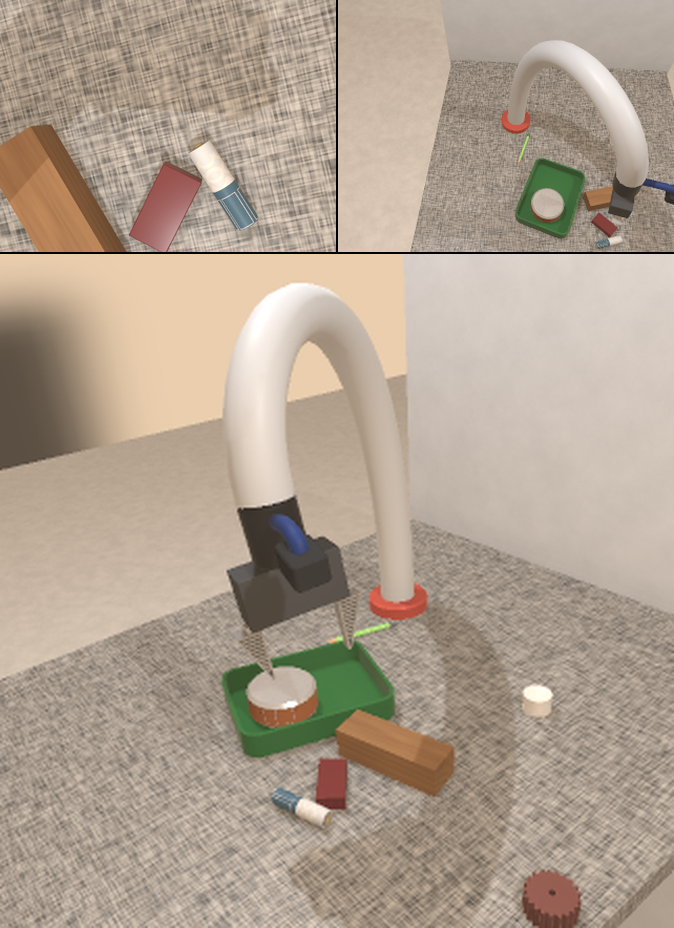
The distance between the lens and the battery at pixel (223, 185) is 26.8 cm.
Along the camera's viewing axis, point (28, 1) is 29.5 cm out.
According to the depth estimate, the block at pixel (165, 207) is 27.4 cm from the camera.
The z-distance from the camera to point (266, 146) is 28.3 cm.
